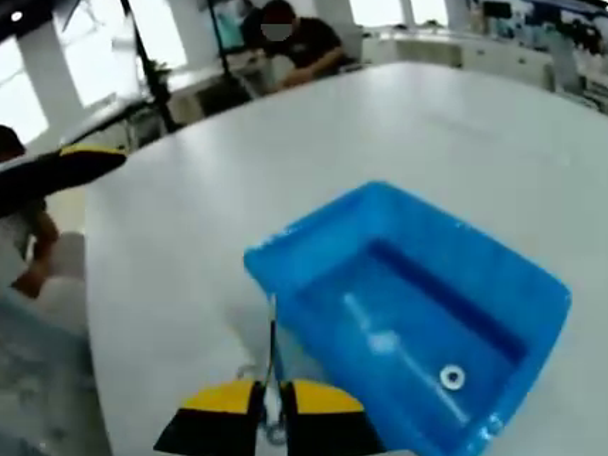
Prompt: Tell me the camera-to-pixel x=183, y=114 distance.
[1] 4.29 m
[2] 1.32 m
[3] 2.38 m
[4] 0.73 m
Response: 3

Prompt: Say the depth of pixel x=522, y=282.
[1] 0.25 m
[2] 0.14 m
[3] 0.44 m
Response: 2

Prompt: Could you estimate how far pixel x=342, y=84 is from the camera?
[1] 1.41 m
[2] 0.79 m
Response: 2

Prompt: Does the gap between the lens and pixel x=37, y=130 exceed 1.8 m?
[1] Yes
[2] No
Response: 1

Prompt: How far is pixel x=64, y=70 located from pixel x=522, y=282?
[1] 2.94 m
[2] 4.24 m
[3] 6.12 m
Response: 2

